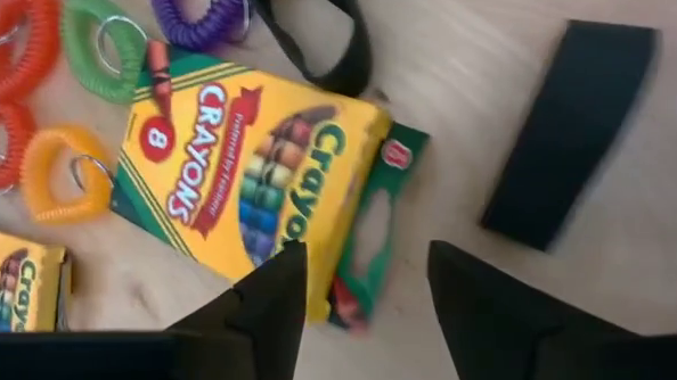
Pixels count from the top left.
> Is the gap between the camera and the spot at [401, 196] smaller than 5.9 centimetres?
nope
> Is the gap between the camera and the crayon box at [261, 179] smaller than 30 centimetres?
yep
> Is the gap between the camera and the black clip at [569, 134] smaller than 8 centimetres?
nope
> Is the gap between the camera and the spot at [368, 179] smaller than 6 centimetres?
nope
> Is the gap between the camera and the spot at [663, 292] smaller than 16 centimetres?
yep
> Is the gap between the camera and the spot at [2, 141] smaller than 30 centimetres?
yep
